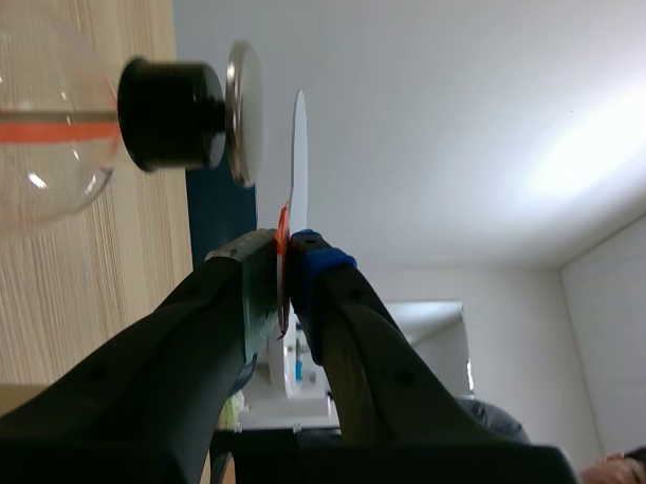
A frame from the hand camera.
Looking at the spot at column 638, row 372 and the metal disc located at column 241, row 112, what sits nearer the lens is the metal disc located at column 241, row 112.
The spot at column 467, row 291 is at a depth of 277.0cm.
The spot at column 125, row 219 has a depth from the camera of 37.5cm.
The spot at column 629, row 396 sits deeper in the scene than the spot at column 89, row 205, by 187.4cm.
Of the spot at column 240, row 149 and the spot at column 477, row 47, nearest the camera position is the spot at column 240, row 149.
